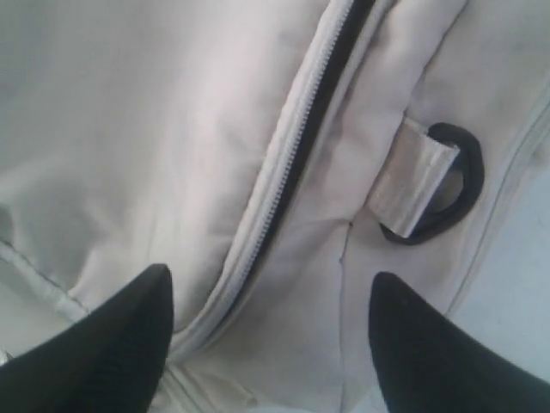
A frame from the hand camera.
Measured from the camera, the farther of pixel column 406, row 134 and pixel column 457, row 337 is pixel column 406, row 134.
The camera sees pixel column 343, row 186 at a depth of 6.2 inches.
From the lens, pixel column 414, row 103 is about 6.2 inches away.
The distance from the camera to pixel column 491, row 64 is 6.3 inches.
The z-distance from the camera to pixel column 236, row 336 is 6.5 inches.
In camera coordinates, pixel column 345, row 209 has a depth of 6.4 inches.
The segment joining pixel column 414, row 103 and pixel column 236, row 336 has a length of 4.4 inches.
